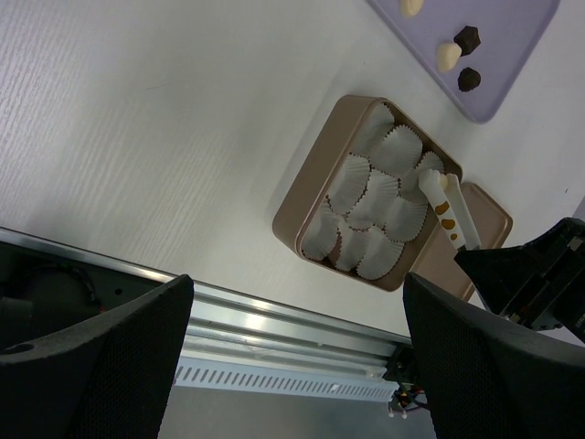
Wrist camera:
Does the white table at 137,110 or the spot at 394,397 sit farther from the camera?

spot at 394,397

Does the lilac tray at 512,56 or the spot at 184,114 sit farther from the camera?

lilac tray at 512,56

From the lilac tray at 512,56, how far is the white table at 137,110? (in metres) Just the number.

0.500

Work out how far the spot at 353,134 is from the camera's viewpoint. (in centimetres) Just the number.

35.4

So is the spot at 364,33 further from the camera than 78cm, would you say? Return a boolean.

False

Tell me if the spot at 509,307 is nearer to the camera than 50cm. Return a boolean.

True

